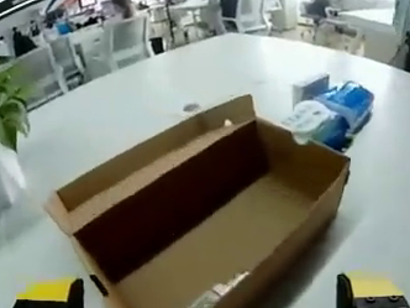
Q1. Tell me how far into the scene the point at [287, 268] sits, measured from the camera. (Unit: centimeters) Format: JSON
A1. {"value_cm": 26.2}

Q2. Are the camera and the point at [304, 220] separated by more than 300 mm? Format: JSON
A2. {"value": false}

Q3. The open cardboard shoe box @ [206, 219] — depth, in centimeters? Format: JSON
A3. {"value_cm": 34.7}

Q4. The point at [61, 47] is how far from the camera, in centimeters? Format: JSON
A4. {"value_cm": 249.1}

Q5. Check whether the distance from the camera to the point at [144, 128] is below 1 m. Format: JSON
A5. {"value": true}

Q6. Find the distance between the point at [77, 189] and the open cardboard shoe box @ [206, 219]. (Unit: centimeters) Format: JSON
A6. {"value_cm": 21.1}

